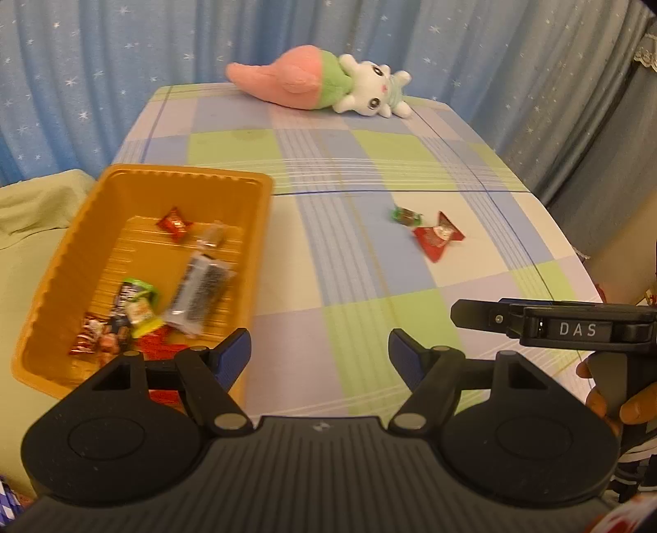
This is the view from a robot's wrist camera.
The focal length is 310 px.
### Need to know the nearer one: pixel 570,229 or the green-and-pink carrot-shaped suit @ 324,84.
the green-and-pink carrot-shaped suit @ 324,84

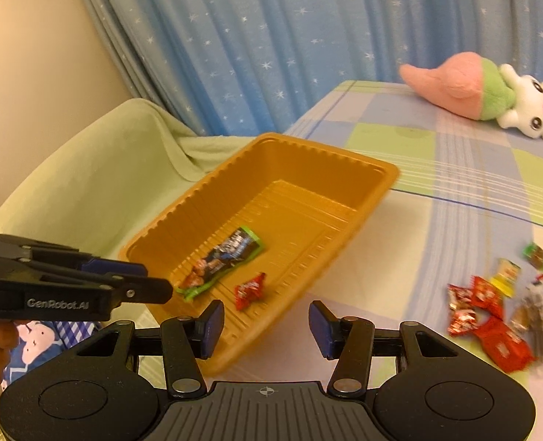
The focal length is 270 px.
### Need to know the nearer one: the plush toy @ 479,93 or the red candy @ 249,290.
the red candy

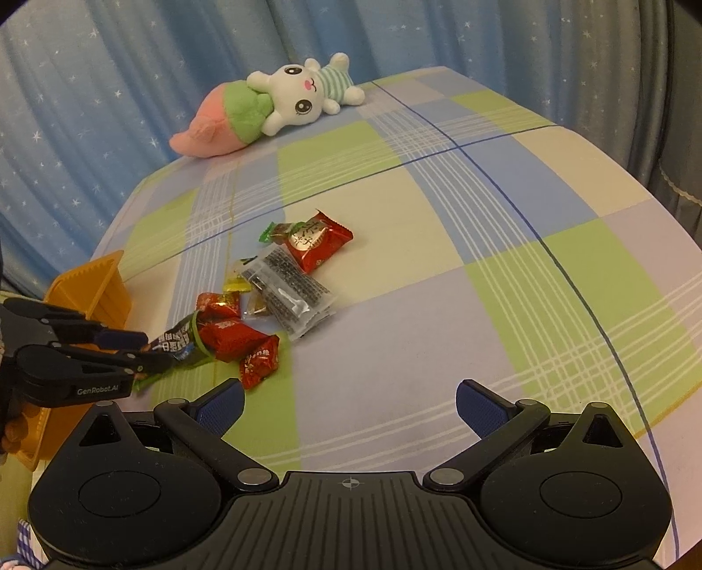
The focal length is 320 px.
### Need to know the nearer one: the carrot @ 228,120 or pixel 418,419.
pixel 418,419

